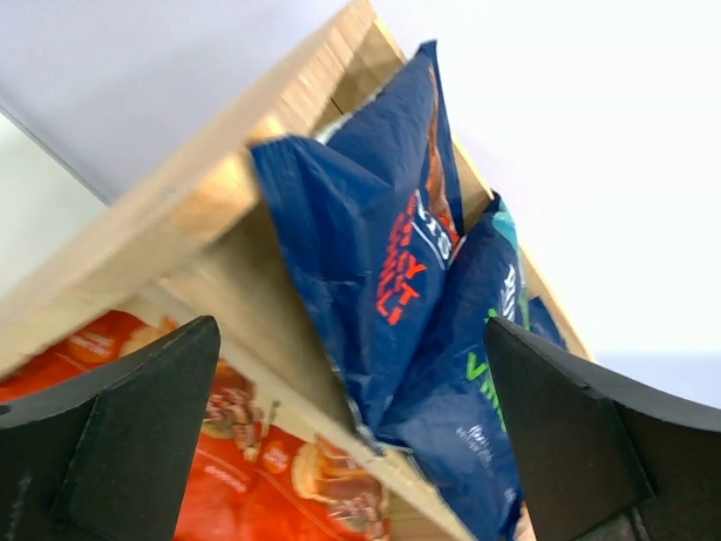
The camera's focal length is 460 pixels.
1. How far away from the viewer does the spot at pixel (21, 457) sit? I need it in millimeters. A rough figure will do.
64
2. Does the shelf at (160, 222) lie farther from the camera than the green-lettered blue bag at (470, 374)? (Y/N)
N
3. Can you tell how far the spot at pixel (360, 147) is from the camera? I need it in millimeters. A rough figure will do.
172
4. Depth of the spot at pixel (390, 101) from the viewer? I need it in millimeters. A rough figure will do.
204
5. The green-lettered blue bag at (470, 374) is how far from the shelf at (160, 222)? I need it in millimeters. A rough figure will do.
163
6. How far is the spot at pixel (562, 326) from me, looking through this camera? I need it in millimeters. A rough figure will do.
388
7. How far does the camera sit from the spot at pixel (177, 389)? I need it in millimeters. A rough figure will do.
117
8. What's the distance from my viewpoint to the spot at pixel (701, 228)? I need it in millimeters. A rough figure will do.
486
